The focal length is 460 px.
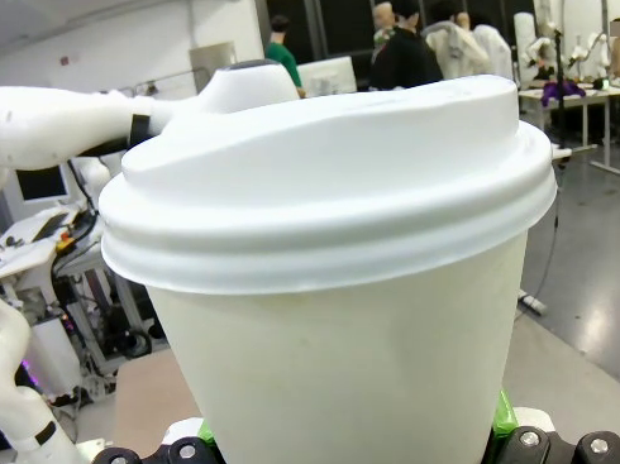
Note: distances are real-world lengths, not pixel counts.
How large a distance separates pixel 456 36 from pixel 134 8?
4.296 meters

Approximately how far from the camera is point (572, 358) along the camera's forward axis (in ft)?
5.890

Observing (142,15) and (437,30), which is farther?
(142,15)

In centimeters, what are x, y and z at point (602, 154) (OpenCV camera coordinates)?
(334.7, -93.5, 451.7)

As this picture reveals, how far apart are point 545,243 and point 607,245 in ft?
1.510

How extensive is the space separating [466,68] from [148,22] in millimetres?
4265

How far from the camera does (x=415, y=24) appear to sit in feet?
9.420

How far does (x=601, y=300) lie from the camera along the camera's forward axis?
7.301ft

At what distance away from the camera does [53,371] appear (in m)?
2.217

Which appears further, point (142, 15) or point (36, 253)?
point (142, 15)

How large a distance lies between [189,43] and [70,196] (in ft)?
12.129

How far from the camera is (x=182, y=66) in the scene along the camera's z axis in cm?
566.8

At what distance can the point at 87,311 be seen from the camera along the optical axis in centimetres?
221.3

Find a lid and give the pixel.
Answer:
(329, 181)

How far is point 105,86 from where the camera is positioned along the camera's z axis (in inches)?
213.67

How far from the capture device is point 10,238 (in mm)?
2395

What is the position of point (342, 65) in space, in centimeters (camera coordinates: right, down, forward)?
(34.0, -183.8, 484.8)
